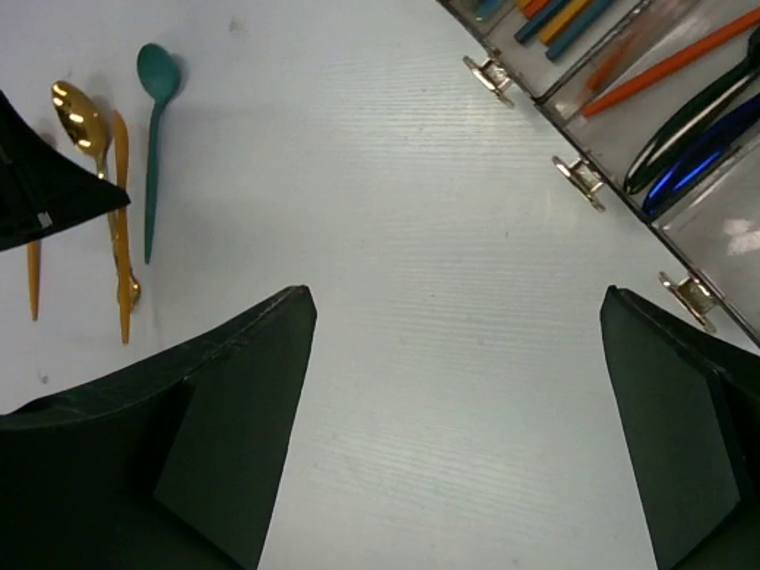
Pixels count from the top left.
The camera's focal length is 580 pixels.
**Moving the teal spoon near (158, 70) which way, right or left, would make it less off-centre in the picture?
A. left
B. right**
B

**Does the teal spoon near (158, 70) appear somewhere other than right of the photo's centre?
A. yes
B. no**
A

